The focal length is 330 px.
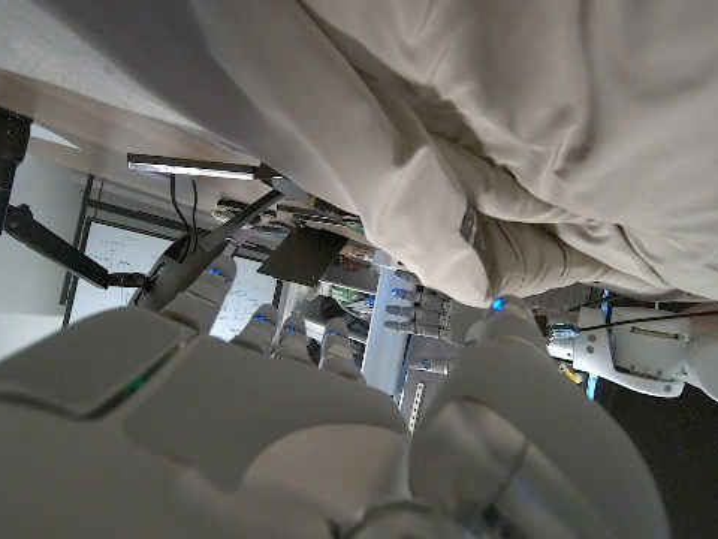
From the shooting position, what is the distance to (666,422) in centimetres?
147.3

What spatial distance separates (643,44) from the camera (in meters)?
0.10

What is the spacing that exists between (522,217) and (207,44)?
17.5 cm

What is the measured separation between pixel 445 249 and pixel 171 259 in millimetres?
950

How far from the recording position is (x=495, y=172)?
183 millimetres

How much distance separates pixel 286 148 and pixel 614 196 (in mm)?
153

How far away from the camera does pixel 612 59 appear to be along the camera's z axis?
0.359ft

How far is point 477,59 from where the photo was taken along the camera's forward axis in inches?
4.72

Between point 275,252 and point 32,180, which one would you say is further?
point 32,180

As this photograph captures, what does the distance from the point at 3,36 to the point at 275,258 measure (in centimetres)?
92.8

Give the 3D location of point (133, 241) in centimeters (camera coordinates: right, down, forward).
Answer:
(-125.3, -13.9, 185.4)

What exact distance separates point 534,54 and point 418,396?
2239 mm

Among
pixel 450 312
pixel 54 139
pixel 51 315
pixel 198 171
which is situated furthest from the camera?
pixel 51 315

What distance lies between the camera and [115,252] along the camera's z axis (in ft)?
5.92

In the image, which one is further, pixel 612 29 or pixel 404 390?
pixel 404 390

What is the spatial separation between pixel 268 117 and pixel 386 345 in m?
2.11

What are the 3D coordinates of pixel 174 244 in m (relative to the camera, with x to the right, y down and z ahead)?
(-0.589, -0.071, 1.061)

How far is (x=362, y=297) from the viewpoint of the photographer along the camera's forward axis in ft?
7.50

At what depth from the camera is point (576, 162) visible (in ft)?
0.49

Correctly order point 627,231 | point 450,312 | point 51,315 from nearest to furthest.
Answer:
point 627,231 < point 450,312 < point 51,315

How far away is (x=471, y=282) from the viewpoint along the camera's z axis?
0.620 feet

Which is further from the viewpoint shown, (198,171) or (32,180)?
(32,180)

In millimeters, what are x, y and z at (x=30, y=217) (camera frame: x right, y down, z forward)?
(-701, -101, 713)
